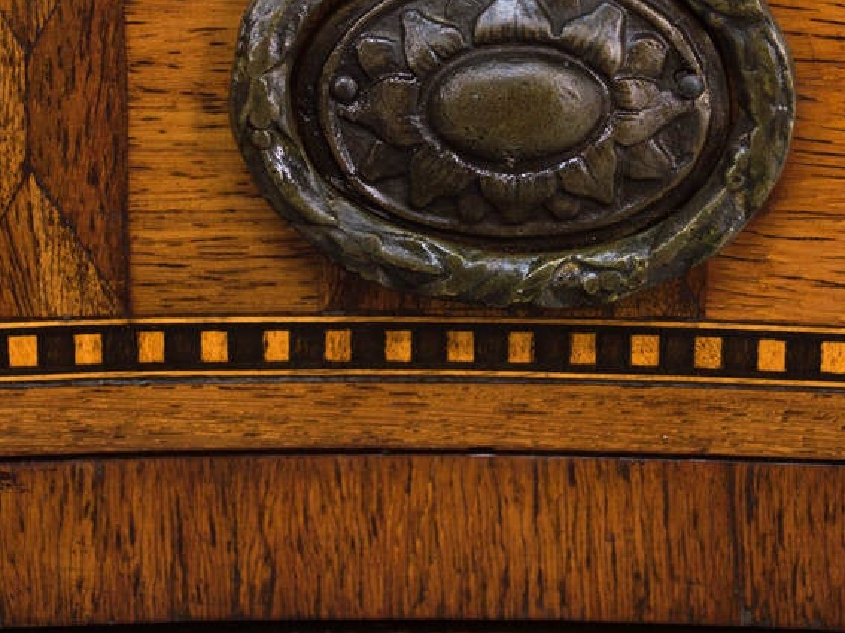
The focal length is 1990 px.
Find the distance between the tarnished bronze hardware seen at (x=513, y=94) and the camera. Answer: 26.1 centimeters
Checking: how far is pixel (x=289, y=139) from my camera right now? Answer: 26.8 centimeters
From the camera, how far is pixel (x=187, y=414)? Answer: 28.4 centimeters
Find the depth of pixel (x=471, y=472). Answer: 28.7 centimeters
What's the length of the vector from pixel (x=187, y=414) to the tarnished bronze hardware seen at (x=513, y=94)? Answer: 7.0 centimeters
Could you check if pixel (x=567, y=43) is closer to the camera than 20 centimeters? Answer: no
